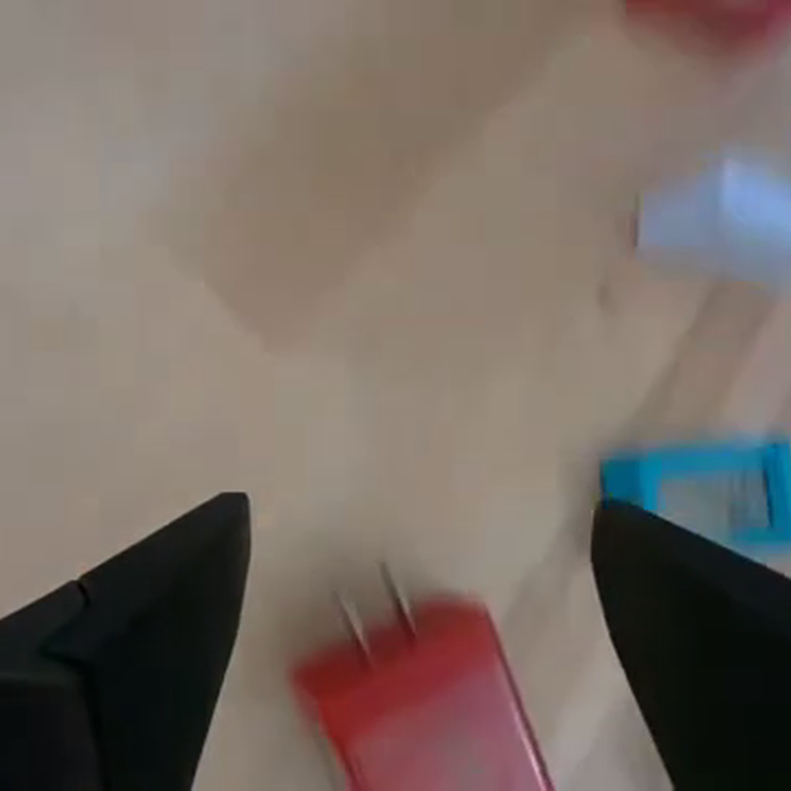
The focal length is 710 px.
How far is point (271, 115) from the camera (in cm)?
18.9
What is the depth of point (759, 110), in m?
0.260
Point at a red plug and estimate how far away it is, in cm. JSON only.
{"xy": [405, 688], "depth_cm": 15.8}
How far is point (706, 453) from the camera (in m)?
0.213
